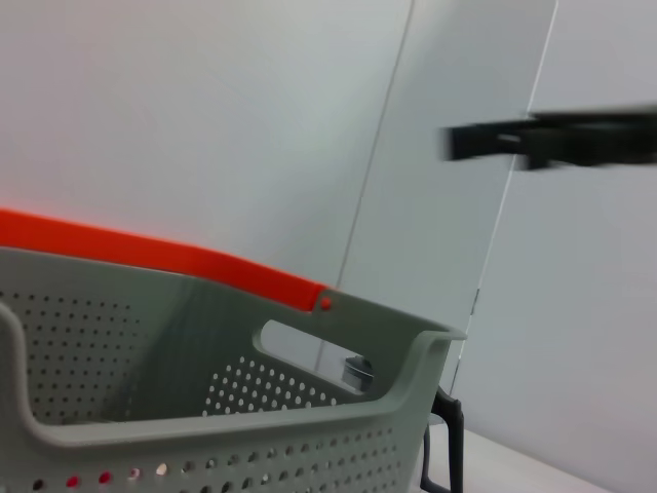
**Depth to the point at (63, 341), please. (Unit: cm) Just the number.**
43.9

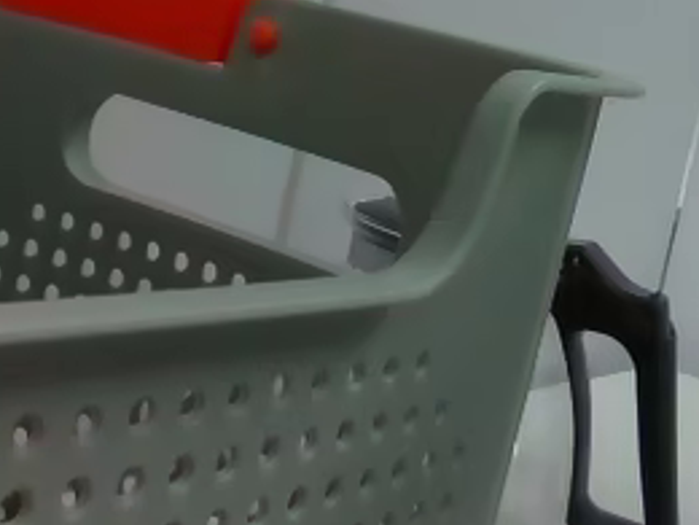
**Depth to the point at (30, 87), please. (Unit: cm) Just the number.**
45.8

